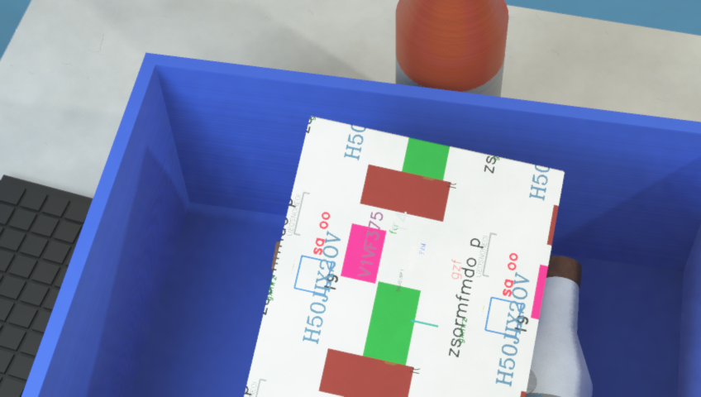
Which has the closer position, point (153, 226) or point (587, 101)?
point (153, 226)

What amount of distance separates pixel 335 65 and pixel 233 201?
0.541ft

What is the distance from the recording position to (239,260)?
0.96m

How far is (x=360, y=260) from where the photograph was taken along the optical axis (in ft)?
2.42

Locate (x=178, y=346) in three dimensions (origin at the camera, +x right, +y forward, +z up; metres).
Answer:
(-0.125, 0.921, -0.108)

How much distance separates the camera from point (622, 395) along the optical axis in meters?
0.89

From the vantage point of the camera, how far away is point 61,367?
0.75 meters

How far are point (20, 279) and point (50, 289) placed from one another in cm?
2.5

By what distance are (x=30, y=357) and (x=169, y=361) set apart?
0.10 m

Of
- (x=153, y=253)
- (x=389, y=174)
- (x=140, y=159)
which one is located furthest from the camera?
(x=153, y=253)

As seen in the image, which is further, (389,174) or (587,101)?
(587,101)

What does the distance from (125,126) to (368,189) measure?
180 mm

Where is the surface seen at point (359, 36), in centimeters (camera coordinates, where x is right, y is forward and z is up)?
(0.7, 108.6, 13.9)

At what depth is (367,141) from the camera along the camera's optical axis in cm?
75.6

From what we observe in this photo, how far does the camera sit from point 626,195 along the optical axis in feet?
2.88

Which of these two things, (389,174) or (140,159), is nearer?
(389,174)

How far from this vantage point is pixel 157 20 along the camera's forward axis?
110.4 centimetres

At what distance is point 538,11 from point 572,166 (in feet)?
0.90

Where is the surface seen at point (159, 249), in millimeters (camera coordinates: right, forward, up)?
(-140, 926, -37)

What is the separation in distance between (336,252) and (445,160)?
87 mm

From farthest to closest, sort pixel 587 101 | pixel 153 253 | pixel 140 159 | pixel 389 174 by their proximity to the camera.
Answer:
pixel 587 101 → pixel 153 253 → pixel 140 159 → pixel 389 174

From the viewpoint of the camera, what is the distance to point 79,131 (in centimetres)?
103.8

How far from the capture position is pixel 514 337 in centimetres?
72.8
